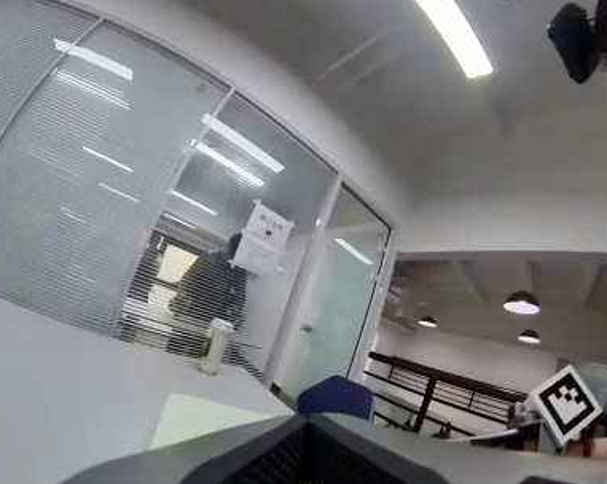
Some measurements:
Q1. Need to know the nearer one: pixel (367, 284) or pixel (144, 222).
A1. pixel (144, 222)

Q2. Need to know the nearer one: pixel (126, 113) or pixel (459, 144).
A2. pixel (126, 113)

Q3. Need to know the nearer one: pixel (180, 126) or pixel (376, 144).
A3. pixel (180, 126)

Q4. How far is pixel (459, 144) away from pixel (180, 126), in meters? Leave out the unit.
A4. 2.80

